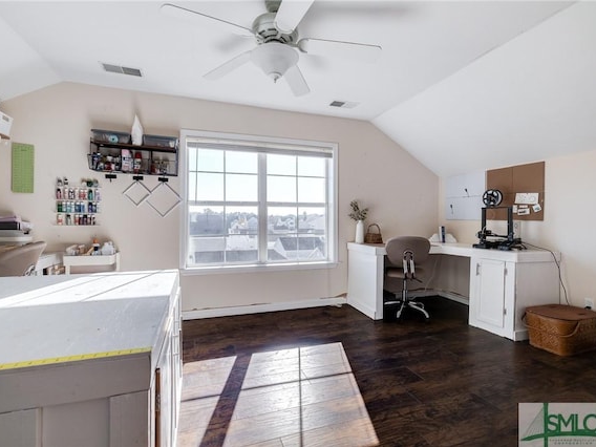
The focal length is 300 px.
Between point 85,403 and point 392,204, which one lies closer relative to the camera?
point 85,403

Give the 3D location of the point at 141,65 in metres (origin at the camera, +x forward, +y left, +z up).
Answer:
(2.62, 1.41, 1.42)

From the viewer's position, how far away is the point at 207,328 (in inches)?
119

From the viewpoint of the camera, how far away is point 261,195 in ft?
12.0

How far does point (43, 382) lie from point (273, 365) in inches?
73.8

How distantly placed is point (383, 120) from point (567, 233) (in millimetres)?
2331

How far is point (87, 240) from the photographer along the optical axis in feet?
9.70

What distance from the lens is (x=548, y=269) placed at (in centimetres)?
297

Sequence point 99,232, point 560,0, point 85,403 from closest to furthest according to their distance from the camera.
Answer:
point 85,403 → point 560,0 → point 99,232

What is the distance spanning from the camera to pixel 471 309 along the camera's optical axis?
3.25m

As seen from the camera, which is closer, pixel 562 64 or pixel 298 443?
pixel 298 443

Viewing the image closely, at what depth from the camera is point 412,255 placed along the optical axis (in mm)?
3311

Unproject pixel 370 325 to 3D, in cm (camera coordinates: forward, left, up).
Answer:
(320, -78, -110)

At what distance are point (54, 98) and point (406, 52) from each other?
3.32 m

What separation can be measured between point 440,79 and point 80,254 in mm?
3887

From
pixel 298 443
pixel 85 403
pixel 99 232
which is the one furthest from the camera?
pixel 99 232

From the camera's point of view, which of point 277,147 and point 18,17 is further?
point 277,147

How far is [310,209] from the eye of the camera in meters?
3.90

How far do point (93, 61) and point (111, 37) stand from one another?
0.50 m

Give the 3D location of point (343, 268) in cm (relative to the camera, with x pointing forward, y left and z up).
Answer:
(395, -60, -59)

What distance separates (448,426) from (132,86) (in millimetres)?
3861

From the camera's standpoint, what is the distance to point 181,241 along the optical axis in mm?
3267

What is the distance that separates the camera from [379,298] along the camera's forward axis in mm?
3379
